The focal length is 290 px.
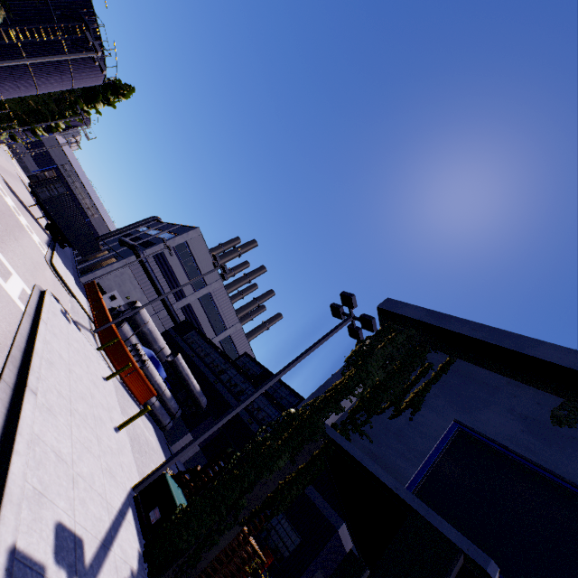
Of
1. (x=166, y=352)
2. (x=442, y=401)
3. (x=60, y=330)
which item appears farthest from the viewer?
(x=166, y=352)

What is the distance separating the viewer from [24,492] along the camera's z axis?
4230 millimetres

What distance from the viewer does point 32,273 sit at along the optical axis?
14.1 metres

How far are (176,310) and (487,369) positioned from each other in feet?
125

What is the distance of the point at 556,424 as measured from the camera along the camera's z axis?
7.13m

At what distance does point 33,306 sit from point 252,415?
15347 millimetres

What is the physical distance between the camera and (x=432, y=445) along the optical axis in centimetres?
752

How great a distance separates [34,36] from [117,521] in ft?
112

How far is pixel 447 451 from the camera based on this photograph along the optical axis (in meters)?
7.43

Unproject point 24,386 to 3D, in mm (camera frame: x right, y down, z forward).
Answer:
(-5649, 2076, 6180)

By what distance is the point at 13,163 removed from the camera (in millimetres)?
44750

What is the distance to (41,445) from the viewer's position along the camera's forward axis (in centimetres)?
538

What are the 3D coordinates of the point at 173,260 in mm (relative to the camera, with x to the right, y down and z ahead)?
(-15302, -3781, 38406)

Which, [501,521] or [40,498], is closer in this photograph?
[40,498]

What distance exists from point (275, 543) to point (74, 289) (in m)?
22.0

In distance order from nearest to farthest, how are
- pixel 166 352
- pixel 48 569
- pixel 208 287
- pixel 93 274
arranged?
1. pixel 48 569
2. pixel 166 352
3. pixel 93 274
4. pixel 208 287

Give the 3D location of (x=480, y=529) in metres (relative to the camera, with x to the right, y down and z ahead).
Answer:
(3.95, 4.98, 5.98)

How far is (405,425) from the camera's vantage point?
8172 millimetres

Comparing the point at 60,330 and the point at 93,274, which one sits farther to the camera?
the point at 93,274

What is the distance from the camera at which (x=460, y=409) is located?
26.7ft

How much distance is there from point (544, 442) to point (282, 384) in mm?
22347

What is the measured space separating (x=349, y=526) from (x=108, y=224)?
8395 cm

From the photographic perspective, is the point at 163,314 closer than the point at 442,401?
No
